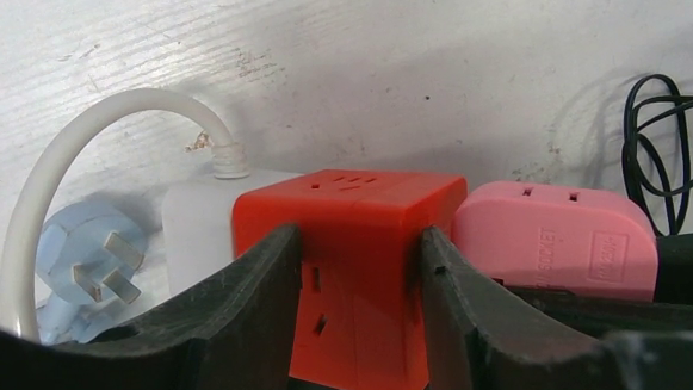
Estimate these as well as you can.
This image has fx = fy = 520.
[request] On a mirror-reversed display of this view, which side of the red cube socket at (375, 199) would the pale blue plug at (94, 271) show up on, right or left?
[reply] right
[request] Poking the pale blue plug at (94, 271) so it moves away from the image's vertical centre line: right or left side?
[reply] right
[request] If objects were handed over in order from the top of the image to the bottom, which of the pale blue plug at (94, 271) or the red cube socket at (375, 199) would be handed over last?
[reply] the pale blue plug
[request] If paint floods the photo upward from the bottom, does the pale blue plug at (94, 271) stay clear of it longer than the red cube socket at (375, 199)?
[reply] no
